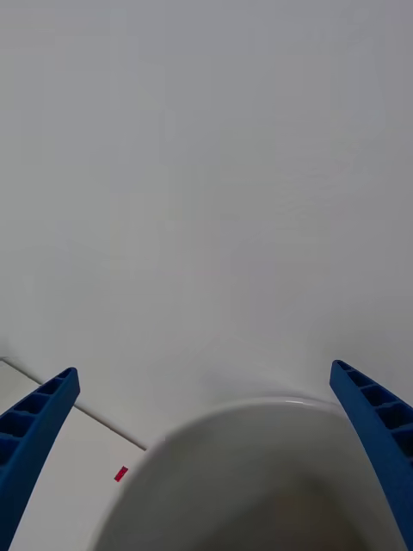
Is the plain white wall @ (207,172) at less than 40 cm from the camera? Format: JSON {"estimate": true}
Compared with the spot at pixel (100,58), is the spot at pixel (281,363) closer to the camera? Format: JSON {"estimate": false}
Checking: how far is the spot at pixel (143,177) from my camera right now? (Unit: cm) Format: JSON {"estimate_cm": 23.4}
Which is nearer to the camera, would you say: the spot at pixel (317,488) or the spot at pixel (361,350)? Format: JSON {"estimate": "spot at pixel (361,350)"}
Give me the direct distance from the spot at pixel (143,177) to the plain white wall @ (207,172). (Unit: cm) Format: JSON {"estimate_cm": 5.3}
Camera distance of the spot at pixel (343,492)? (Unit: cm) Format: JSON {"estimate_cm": 24.4}
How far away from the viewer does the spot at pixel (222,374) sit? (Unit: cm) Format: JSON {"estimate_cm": 28.4}
